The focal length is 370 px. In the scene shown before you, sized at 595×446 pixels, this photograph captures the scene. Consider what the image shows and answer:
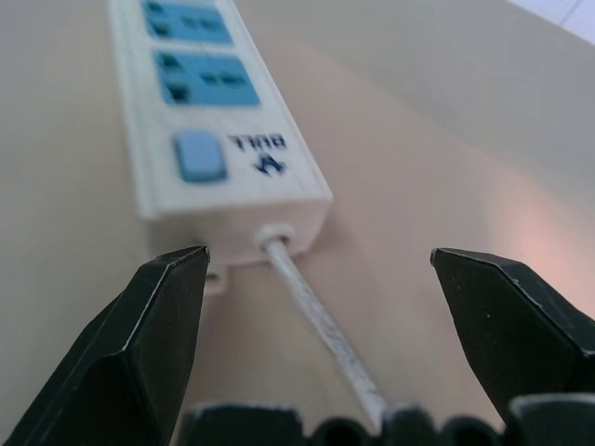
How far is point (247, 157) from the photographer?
0.11 meters

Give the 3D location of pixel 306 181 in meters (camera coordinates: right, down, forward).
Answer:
(0.005, -0.013, 0.120)

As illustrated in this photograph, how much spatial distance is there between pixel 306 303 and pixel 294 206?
0.101 ft

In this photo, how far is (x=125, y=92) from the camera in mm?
118

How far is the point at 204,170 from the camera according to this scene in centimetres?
10.2

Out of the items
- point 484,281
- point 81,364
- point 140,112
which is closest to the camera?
point 81,364

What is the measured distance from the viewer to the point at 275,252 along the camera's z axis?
0.401 feet

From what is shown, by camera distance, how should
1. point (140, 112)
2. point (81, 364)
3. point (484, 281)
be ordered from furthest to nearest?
1. point (140, 112)
2. point (484, 281)
3. point (81, 364)

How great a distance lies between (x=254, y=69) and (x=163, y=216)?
0.08 m

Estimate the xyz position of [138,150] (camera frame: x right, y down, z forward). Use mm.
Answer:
(-44, -21, 104)

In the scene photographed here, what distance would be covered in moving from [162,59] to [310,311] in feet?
0.33

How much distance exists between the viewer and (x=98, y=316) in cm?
6.4

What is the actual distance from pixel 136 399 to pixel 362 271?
3.50 inches

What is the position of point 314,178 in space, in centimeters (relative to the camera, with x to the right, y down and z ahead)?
(0.7, -1.5, 12.1)

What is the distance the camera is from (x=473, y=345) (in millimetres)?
84

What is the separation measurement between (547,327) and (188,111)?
4.25 inches

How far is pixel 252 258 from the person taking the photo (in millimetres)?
129

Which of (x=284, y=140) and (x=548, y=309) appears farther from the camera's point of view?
(x=284, y=140)

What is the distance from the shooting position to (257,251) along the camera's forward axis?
0.415ft

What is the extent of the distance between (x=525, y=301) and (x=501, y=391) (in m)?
0.02

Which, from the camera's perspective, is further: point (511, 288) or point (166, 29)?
point (166, 29)

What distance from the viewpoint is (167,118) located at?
112 millimetres

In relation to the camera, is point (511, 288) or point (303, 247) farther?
point (303, 247)
